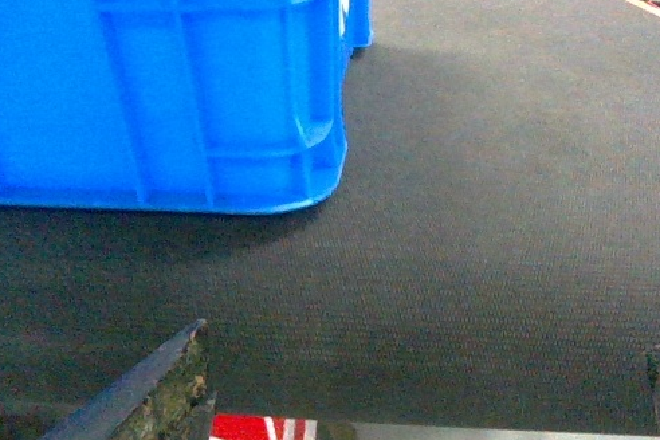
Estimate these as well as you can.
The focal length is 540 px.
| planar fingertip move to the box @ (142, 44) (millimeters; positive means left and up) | [94, 28] |
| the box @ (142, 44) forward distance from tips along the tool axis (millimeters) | 116 |
